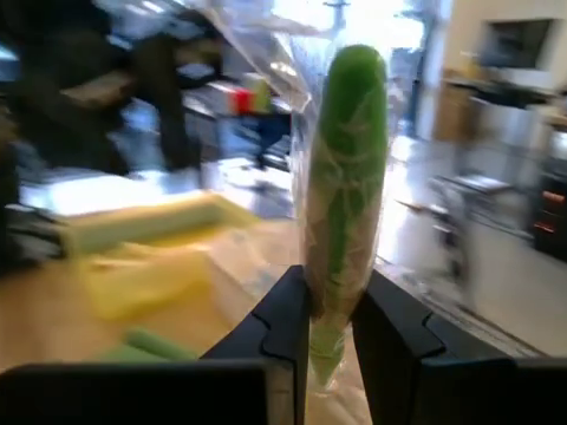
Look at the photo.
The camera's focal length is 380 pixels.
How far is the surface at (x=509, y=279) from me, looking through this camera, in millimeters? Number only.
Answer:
2141
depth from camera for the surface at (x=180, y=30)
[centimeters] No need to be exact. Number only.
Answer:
24
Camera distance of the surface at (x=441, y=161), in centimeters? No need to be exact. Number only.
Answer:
428
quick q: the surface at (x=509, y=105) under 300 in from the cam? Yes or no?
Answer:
Yes
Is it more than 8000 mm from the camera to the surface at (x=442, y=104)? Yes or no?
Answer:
No
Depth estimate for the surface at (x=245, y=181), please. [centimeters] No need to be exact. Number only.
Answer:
361
